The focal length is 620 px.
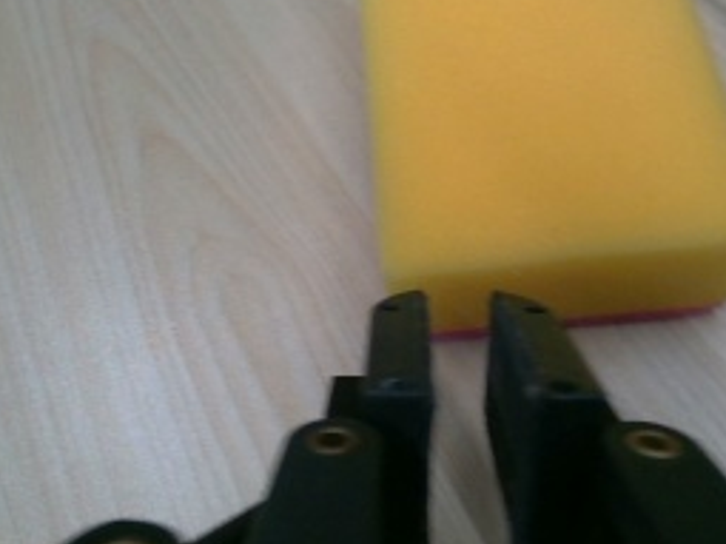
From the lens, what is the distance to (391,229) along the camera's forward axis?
114 millimetres

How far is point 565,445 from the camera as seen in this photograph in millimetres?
71

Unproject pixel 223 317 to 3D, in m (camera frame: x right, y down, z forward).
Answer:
(-0.032, 0.011, 0.144)

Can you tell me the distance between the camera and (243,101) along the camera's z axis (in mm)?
172

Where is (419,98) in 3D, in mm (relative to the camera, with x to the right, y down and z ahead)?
(12, -36, 129)

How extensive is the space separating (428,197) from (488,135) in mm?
18

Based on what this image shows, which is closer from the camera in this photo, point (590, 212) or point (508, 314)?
point (508, 314)

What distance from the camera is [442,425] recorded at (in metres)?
0.126

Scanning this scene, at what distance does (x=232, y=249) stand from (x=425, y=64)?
6.2cm

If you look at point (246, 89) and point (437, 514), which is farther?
point (246, 89)

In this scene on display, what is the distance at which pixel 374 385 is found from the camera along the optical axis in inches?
2.88

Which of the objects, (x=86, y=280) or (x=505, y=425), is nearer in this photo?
(x=505, y=425)

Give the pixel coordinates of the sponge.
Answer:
(553, 115)

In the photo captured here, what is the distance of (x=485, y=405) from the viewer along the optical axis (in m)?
0.120

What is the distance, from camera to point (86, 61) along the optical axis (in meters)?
0.188

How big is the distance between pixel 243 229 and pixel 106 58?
0.252 ft

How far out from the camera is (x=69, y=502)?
0.432 feet

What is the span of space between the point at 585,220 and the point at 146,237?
10.5 centimetres
